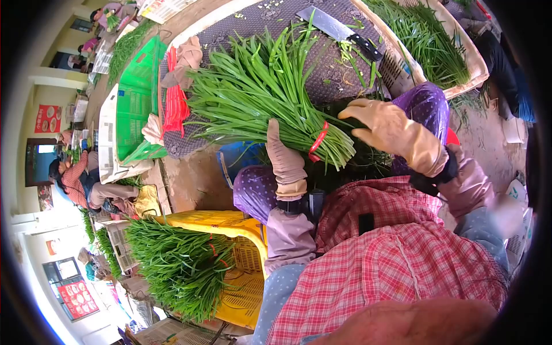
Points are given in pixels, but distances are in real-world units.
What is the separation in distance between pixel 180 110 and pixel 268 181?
0.362 meters

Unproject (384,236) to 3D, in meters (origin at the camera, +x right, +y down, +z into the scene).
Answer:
(0.156, 0.094, 0.192)

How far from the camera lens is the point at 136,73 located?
0.819 meters

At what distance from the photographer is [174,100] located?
502mm

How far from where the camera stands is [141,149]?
2.113 ft

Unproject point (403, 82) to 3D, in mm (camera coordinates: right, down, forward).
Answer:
(458, -294, 426)

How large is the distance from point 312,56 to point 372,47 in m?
0.164

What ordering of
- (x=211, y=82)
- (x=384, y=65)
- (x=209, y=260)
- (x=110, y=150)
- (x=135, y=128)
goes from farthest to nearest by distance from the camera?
(x=110, y=150) > (x=135, y=128) > (x=209, y=260) > (x=384, y=65) > (x=211, y=82)

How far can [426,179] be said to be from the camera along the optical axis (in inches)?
8.26

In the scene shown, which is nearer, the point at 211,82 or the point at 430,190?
the point at 430,190

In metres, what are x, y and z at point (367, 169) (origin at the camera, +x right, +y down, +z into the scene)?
(0.301, 0.003, 0.493)

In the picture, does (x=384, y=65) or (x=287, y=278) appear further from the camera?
(x=384, y=65)

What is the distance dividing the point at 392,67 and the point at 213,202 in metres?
1.053

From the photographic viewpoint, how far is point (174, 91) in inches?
19.88

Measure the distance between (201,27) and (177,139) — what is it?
0.515m

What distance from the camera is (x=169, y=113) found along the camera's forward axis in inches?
20.14

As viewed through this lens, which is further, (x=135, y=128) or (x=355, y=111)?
(x=135, y=128)

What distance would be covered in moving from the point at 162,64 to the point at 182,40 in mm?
135

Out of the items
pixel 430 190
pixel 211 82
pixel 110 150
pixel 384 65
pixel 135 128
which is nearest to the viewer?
pixel 430 190

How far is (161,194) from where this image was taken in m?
1.116

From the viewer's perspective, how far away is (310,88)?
38.3 cm

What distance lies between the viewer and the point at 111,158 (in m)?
1.025

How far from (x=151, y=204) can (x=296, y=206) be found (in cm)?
129.1
